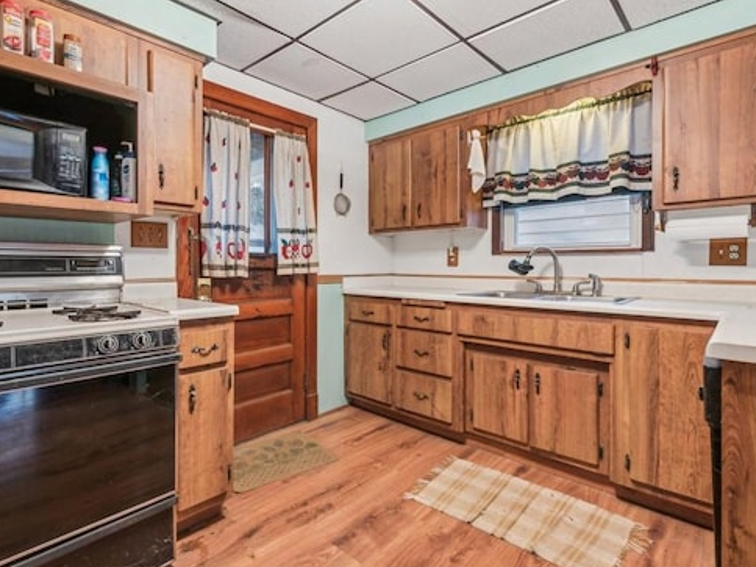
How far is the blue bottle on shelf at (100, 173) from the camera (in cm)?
171.7
